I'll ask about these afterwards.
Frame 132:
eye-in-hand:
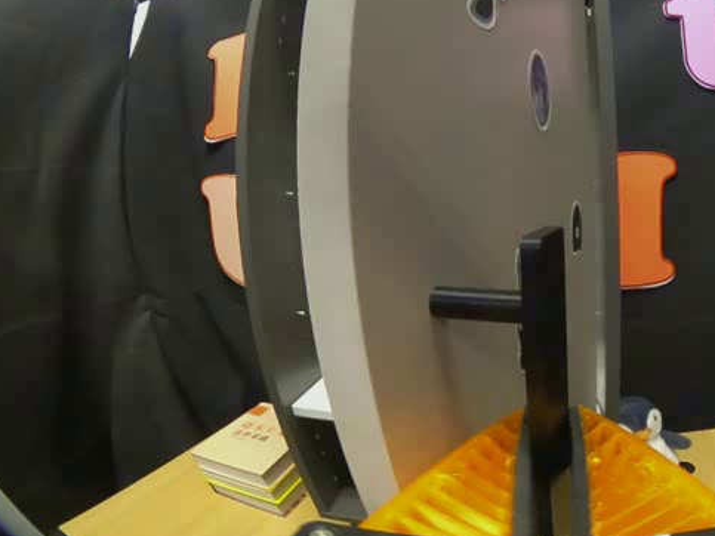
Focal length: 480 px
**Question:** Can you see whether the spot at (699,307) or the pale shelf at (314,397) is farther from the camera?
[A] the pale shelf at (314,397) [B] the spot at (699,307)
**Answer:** B

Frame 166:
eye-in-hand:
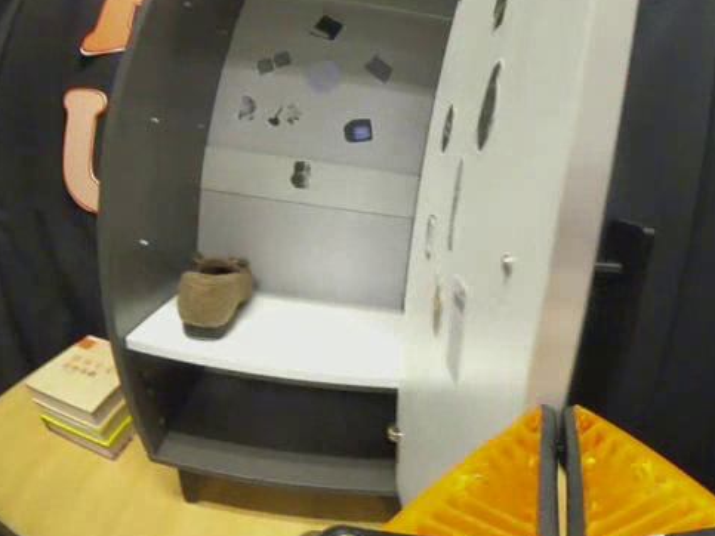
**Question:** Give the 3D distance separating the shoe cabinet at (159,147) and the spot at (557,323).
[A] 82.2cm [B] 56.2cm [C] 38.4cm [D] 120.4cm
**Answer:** B

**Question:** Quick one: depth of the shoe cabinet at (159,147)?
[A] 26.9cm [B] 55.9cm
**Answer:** B

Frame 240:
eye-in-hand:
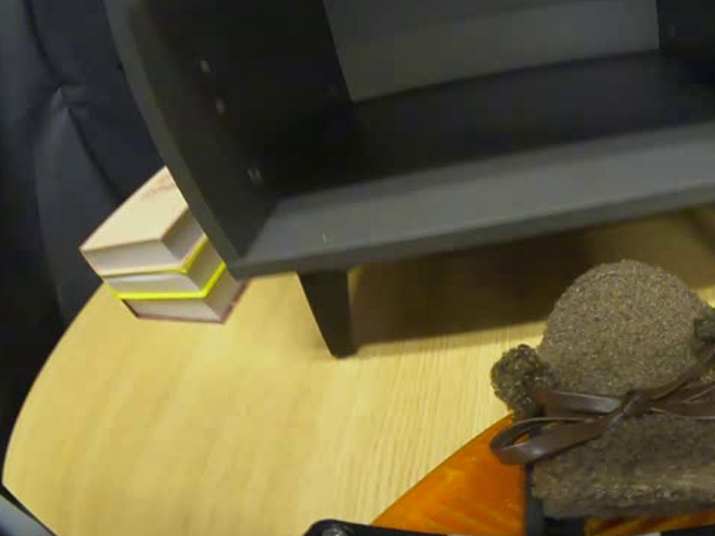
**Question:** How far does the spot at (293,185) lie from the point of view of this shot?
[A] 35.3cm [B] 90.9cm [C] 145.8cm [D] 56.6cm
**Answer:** A

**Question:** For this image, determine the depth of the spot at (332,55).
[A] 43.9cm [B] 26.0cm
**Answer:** A

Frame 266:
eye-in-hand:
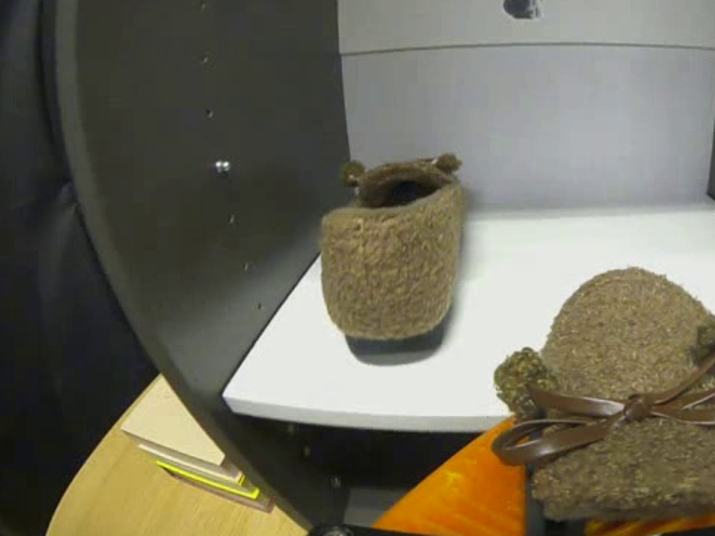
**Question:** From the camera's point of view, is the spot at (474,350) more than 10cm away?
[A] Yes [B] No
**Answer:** A

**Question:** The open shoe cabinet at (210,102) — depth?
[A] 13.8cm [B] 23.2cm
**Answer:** B

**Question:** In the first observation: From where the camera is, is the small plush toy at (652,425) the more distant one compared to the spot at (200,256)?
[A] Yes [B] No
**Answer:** B

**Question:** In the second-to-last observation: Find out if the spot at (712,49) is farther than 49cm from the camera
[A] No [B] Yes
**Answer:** A

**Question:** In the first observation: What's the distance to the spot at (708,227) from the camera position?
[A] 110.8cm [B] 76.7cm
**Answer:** B

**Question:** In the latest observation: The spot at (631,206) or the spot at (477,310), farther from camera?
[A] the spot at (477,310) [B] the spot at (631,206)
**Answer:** B

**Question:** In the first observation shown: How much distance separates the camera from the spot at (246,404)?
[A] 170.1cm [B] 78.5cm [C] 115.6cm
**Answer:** C

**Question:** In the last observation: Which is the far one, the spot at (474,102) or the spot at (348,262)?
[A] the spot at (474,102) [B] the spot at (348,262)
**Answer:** A

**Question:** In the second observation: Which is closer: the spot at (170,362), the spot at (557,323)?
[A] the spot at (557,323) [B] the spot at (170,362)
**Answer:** A

